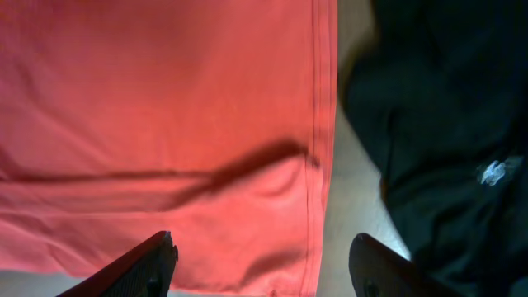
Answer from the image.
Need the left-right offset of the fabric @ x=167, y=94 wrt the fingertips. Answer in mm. left 97 millimetres
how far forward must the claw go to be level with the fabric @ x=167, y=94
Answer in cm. 19.9 centimetres
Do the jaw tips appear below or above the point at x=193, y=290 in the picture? above
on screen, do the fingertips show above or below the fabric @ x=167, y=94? below
